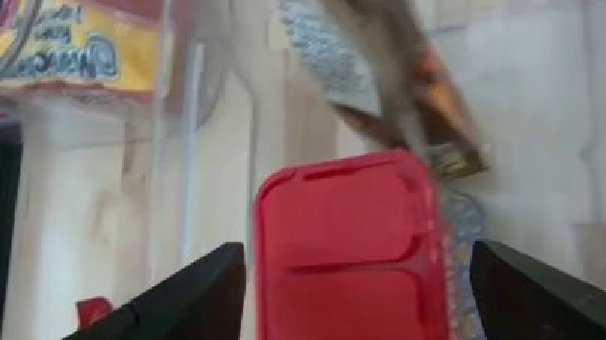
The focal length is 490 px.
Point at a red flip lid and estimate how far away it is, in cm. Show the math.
Location: (351, 298)
Edge pixels: (255, 302), (447, 296)
Size in the image = √((447 - 255)² + (302 - 296)²) = 192 px
Actual size ≈ 4.5 cm
Depth = focal length × actual size / size in the image = 490 × 4.5 / 192 = 11.5 cm
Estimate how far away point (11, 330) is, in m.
0.298
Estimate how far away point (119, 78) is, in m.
0.230
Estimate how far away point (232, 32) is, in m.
0.254
